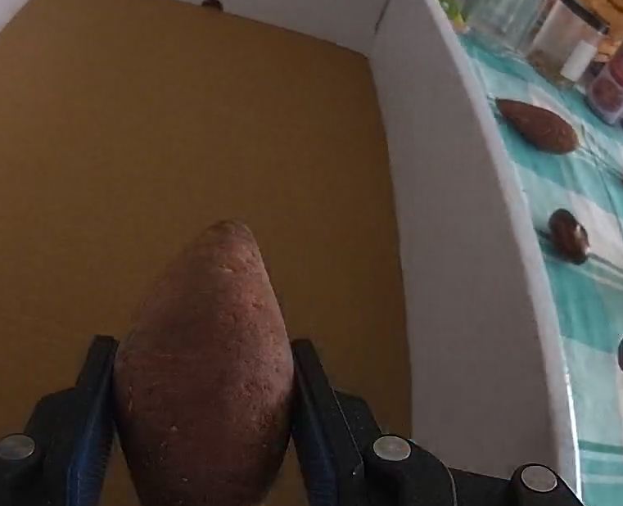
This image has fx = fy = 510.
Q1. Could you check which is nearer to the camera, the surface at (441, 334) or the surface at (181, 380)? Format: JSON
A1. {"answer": "surface at (181, 380)"}

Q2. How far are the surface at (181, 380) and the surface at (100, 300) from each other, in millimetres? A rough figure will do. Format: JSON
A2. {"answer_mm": 132}

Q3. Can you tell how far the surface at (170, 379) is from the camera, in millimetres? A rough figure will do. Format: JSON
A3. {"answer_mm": 92}

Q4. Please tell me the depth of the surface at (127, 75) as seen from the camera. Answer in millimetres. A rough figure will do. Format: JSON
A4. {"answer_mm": 289}

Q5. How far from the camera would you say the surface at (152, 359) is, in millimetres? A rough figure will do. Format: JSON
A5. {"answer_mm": 95}

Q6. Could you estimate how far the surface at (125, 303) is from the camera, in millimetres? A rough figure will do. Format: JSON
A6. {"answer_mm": 210}

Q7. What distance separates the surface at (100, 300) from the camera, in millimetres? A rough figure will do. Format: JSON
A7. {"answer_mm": 205}

